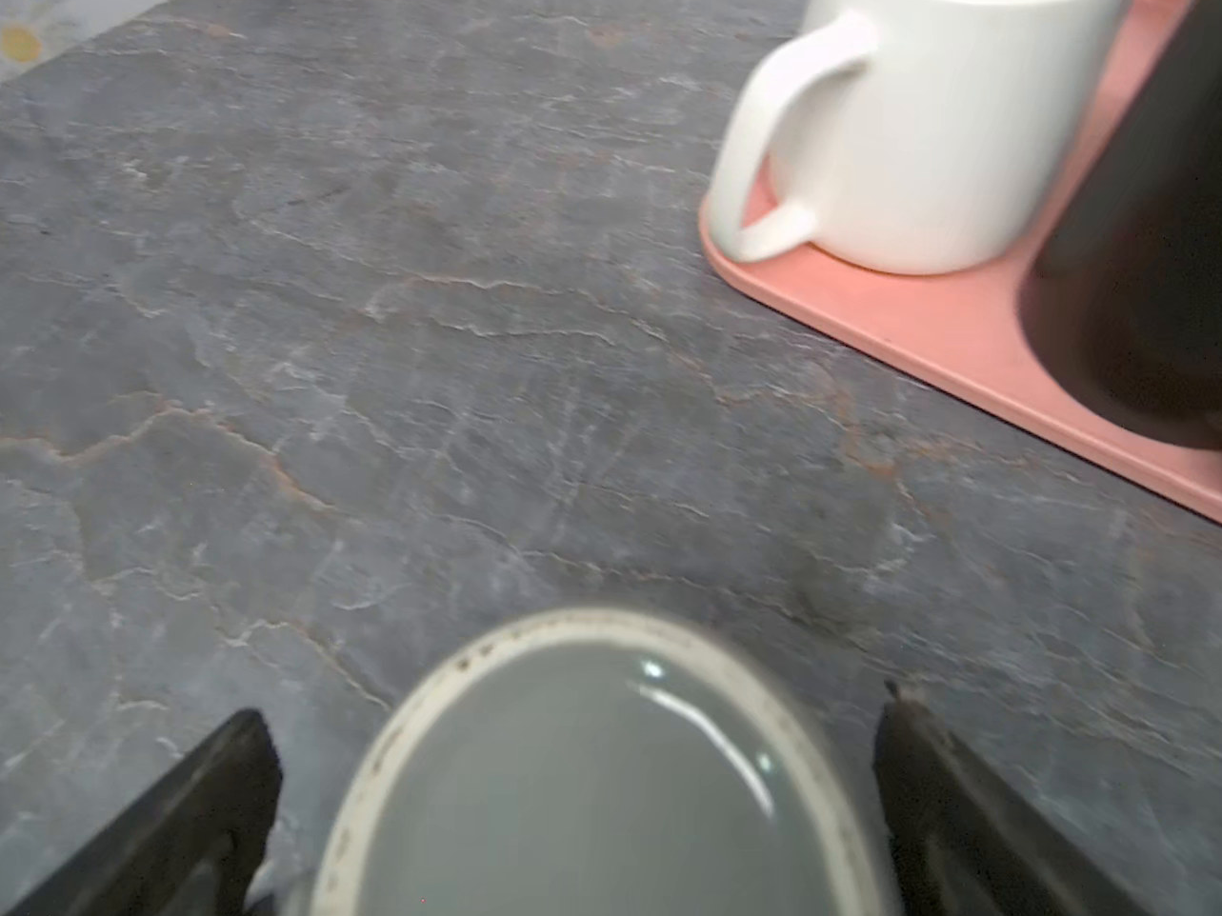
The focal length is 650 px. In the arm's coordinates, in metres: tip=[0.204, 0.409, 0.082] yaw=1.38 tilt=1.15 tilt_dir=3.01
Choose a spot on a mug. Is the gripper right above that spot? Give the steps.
Mug: at (586, 818)
Going straight down, the gripper lands at: (566, 747)
Gap right in the image ≈ 0.005 m
Gap up in the image ≈ -0.011 m
Image right, in the arm's axes = (cos(yaw), sin(yaw)) = (cos(1.38), sin(1.38)) = (0.190, 0.982)
Image up, in the arm's axes = (-sin(yaw), cos(yaw)) = (-0.982, 0.190)
Move = gap right × image right + gap up × image up = 0.005 × (0.190, 0.982) + (-0.011) × (-0.982, 0.190) = (0.012, 0.003) m
New position = tip + move = (0.204, 0.409) + (0.012, 0.003) = (0.216, 0.412) m
Length of the move = √(0.012² + 0.003²) = 0.012 m
Lined up (within 0.02 m)? 0.012 < 0.02, so yes
